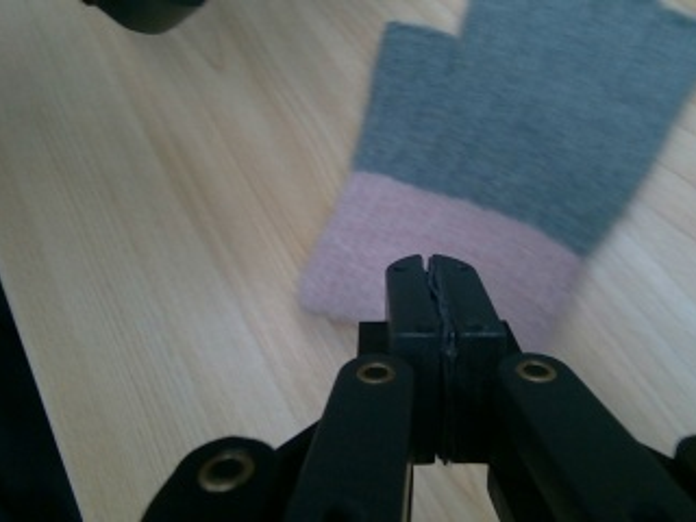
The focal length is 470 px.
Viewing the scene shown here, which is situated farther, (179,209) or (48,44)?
(48,44)

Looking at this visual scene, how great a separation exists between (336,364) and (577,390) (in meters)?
0.111

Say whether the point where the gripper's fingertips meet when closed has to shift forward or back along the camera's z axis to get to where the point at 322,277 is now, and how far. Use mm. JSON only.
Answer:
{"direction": "forward", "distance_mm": 52}

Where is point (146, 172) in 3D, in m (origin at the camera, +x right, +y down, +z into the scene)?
(-0.084, -0.037, 0.205)

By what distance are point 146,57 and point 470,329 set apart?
0.703ft

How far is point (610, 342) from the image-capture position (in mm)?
144

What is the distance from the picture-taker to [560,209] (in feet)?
0.490

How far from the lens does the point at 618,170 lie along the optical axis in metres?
0.153

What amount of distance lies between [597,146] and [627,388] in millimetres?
80

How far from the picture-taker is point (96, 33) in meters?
0.234

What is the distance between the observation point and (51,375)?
0.191 meters

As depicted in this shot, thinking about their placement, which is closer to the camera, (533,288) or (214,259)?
(533,288)

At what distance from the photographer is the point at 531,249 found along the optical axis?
0.491ft

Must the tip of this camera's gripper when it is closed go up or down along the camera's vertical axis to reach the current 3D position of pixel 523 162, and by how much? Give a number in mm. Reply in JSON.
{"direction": "up", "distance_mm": 40}

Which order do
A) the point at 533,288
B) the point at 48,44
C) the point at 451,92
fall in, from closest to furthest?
the point at 533,288, the point at 451,92, the point at 48,44

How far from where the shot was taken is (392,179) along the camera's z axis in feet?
0.546

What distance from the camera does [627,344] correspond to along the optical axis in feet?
0.466

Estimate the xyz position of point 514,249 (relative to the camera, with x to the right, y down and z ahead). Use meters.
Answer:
(0.055, -0.004, 0.151)

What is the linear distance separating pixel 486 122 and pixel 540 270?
56mm

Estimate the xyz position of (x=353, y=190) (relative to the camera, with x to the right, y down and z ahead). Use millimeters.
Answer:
(2, -25, 169)

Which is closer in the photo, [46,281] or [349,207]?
[349,207]

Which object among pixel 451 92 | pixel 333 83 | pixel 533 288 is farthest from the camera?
pixel 333 83

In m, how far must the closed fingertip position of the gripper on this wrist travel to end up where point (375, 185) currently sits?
0.066

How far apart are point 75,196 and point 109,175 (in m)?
0.018

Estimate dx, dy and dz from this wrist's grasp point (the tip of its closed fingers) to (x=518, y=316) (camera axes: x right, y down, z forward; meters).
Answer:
(0.037, 0.011, 0.036)

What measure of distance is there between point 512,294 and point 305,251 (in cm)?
7.6

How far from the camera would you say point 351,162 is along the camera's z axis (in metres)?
0.183
